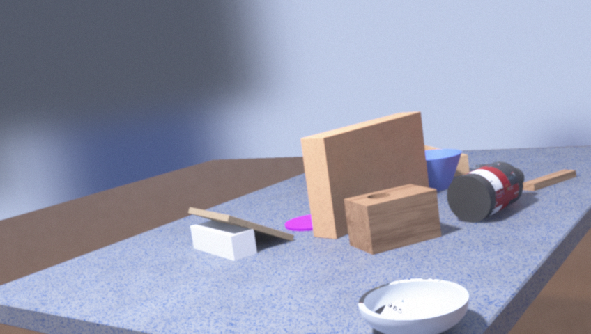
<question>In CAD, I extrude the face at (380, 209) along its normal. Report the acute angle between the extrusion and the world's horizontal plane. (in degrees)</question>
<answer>0</answer>
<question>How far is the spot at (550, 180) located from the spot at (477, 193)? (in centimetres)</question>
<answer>23.1</answer>
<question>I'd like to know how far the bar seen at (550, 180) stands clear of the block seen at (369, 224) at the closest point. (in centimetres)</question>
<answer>24.3</answer>
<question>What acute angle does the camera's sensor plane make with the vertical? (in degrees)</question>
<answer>9</answer>
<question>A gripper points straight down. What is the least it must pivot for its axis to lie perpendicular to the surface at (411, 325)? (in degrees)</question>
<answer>79</answer>
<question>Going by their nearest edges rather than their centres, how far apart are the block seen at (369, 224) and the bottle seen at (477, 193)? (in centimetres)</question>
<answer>5.2</answer>
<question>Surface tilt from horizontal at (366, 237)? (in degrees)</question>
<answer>90</answer>
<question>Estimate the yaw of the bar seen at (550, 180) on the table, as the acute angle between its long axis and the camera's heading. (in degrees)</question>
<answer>58</answer>
